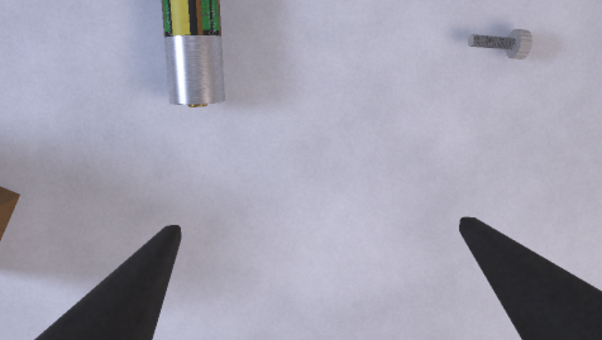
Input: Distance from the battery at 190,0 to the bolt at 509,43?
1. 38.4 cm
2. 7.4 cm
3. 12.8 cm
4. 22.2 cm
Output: 3
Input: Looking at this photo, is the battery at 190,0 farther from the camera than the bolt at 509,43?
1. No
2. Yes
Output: 1
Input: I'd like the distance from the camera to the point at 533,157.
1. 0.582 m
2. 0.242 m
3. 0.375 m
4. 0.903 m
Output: 2
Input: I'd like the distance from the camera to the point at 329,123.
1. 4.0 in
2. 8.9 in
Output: 2
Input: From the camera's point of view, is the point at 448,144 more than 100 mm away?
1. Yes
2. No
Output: 1
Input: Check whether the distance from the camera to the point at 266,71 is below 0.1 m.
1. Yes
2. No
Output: 2
